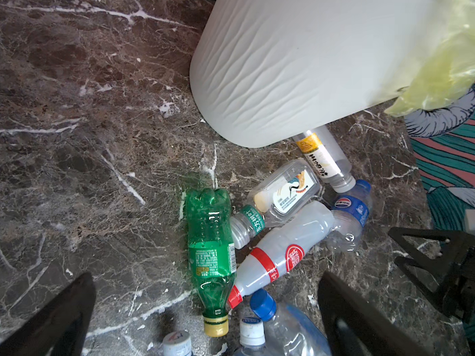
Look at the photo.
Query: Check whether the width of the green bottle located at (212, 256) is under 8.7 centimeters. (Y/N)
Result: Y.
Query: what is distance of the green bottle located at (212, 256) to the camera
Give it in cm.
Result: 26.9 centimeters.
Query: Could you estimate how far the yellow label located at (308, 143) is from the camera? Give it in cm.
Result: 41.9 centimeters.
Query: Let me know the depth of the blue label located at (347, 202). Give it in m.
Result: 0.409 meters.
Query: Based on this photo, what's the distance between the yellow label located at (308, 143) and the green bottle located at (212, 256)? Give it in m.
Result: 0.270 meters.
